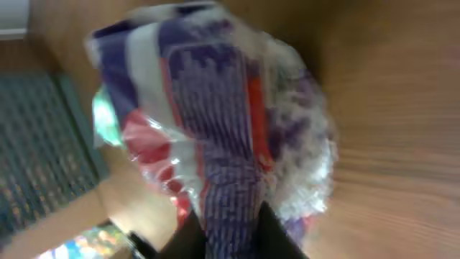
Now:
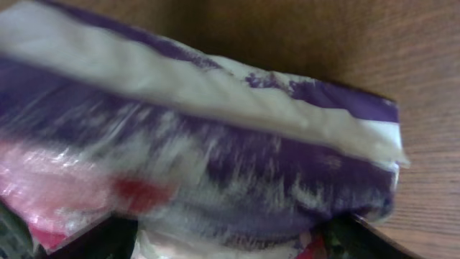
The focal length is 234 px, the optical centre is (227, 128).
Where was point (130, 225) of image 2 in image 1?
on the gripper
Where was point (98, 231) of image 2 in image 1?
on the gripper
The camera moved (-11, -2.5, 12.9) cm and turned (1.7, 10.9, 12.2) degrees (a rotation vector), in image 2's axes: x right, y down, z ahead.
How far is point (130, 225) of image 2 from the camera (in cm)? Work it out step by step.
In image 1: it moves with the camera, so can't triangulate
Estimated depth ~ 8.1 cm
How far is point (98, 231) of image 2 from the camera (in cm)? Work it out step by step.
In image 1: it moves with the camera, so can't triangulate
Estimated depth ~ 6.8 cm
